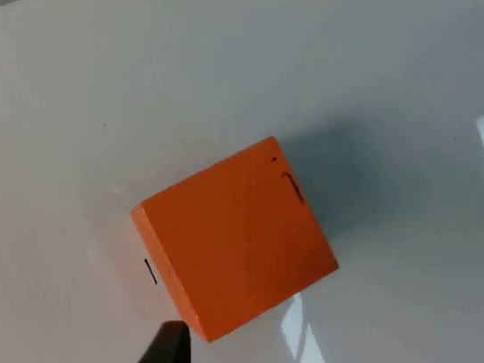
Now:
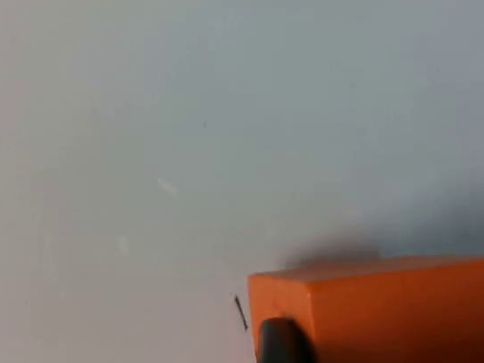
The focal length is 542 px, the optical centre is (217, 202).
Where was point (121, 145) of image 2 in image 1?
[42, 148]
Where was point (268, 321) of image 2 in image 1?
on the gripper
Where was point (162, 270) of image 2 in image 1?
[90, 241]
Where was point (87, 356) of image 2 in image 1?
[39, 317]
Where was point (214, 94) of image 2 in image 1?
[112, 98]
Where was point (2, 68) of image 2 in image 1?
out of view
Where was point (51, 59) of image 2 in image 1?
out of view
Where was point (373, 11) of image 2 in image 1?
[229, 16]
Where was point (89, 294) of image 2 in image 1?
[33, 268]
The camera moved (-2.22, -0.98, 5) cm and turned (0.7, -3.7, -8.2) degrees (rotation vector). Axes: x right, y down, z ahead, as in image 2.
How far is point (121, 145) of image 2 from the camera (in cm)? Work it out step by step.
In image 1: (42, 148)
Lens distortion: small
With the camera's turn undone = (42, 148) rotated by (-0.7, 3.7, 8.2) degrees = (89, 134)
Shift in x = 89 - 121 = -32 px
Pixels from centre = 89 - 217 = -128 px
Depth = (focal length * move right - pixels from centre * move ahead) / shift = (542 * (-2.22) - (-128) * 5) / (-32) = (-1203.24 - (-640)) / (-32) = -563.24 / (-32) = 17.6 cm
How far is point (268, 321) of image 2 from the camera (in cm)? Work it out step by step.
In image 1: it moves with the camera, so can't triangulate
Depth by eye ~ 11.3 cm
